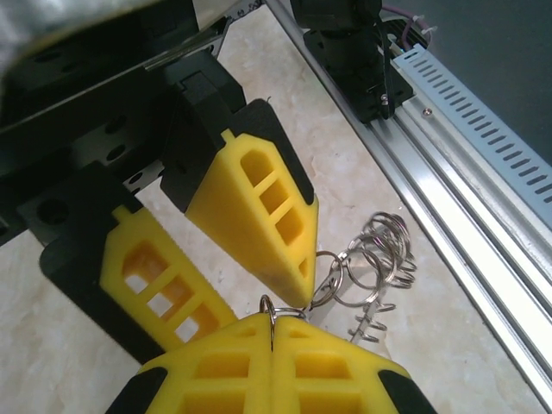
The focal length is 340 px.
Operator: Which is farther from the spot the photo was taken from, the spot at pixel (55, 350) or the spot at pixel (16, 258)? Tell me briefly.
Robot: Probably the spot at pixel (16, 258).
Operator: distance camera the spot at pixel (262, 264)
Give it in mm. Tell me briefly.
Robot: About 123 mm.
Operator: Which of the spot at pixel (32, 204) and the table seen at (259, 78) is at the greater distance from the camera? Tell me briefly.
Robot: The table seen at (259, 78) is the more distant one.
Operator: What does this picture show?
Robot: Yellow and black robot gripper fingers are above a pale marbled surface with a bunch of linked metal rings and coils, beside a metal rail.
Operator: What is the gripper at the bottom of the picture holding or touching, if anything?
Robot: A thin metal ring
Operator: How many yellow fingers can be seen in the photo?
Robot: There are four yellow fingers.
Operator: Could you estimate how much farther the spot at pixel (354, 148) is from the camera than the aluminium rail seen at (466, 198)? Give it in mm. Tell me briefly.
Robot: It's 68 mm deeper.
